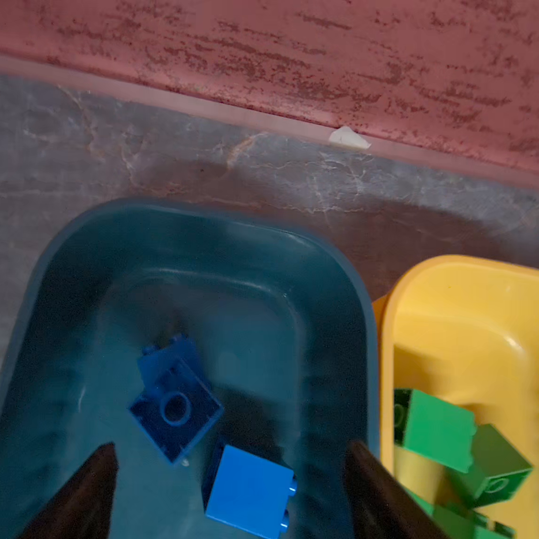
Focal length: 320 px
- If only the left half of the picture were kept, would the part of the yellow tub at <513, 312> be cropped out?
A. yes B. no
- A
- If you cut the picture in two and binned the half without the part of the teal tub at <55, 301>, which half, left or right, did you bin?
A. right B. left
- A
